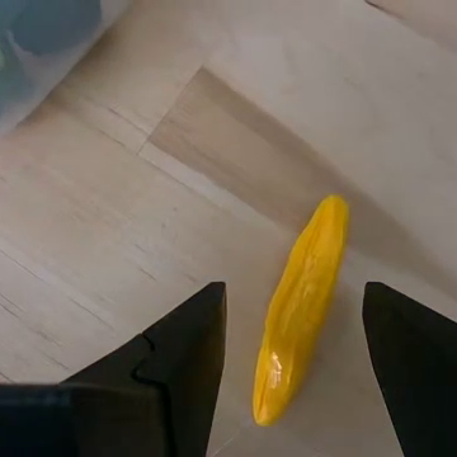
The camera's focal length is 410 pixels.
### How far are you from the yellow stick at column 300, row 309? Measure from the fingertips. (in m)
0.003 meters

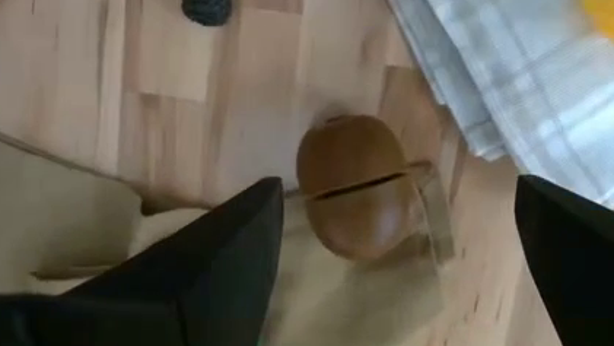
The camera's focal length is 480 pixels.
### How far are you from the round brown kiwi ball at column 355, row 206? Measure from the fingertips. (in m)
0.096 meters

